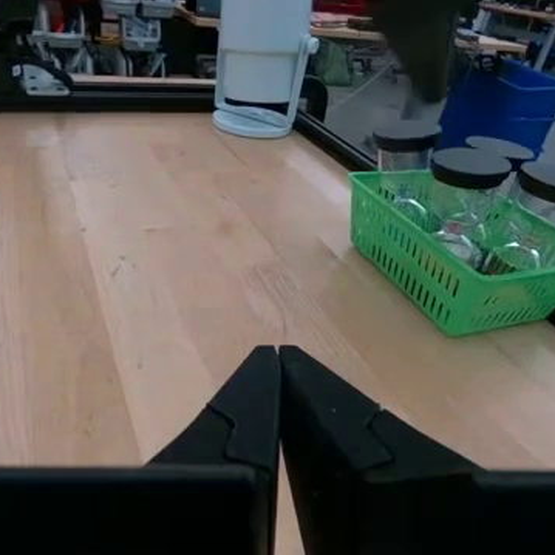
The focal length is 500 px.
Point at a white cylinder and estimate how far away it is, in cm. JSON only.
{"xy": [263, 22], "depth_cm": 54.9}
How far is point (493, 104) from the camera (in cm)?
261.2
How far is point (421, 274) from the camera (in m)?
0.334
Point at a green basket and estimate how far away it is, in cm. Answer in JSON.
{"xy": [473, 302], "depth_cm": 30.3}
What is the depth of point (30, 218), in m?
0.397
